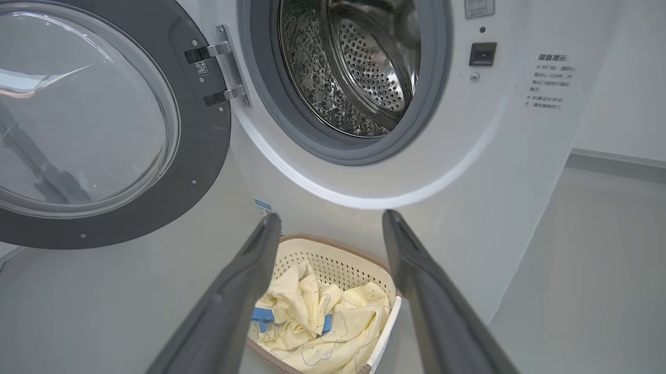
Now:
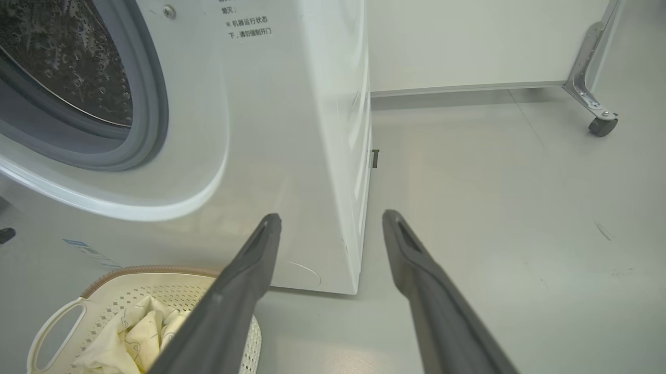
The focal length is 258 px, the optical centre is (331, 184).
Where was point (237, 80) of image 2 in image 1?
[506, 130]
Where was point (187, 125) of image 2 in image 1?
[426, 147]
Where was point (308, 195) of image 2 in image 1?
[506, 223]
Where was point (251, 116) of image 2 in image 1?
[499, 155]
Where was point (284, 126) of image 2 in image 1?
[524, 168]
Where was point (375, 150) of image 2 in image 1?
hidden
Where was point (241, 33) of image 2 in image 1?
[535, 104]
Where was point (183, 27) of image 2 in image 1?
[478, 88]
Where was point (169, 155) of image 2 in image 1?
[392, 163]
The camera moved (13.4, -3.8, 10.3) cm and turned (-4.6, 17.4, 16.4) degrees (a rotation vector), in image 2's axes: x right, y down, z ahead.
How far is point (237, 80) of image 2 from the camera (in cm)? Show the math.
Match in image 1: (506, 130)
Lens distortion: small
Without the rotation = (506, 130) rotated by (4.6, -17.4, -16.4) degrees = (391, 84)
Shift in x = 391 − 237 = 154 px
Pixels from centre = 391 − 331 = 60 px
Depth = (focal length × move right − pixels from centre × move ahead) ÷ shift = (258 × 13.4 − 60 × 10.3) ÷ 154 = (3457.2 − 618) ÷ 154 = 2839.2 ÷ 154 = 18.4 cm
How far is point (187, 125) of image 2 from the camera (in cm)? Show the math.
Match in image 1: (426, 147)
Lens distortion: small
Without the rotation = (426, 147) rotated by (4.6, -17.4, -16.4) degrees = (329, 115)
Shift in x = 329 − 187 = 142 px
Pixels from centre = 329 − 331 = -2 px
Depth = (focal length × move right − pixels from centre × move ahead) ÷ shift = (258 × 13.4 − (-2) × 10.3) ÷ 142 = (3457.2 − (-20.6)) ÷ 142 = 3477.8 ÷ 142 = 24.5 cm
